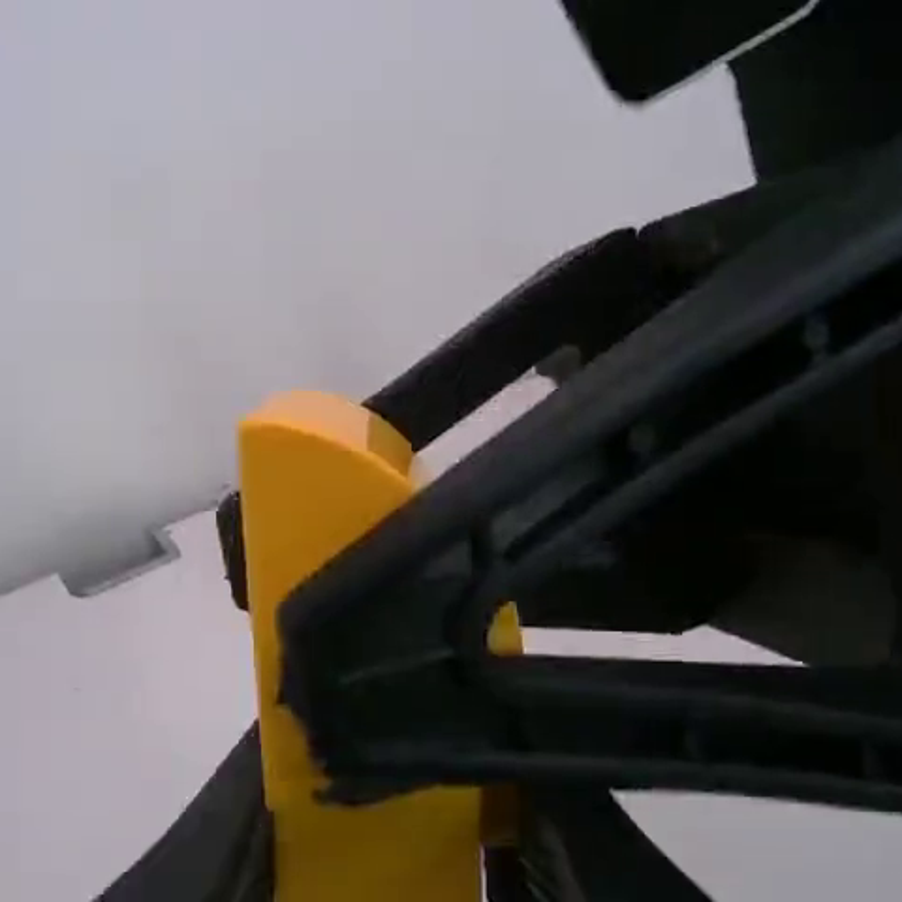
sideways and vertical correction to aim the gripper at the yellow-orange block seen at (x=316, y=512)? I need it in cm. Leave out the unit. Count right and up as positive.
(-1, +4)

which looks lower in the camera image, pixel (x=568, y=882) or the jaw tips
pixel (x=568, y=882)

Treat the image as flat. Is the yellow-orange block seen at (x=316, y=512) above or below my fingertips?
above

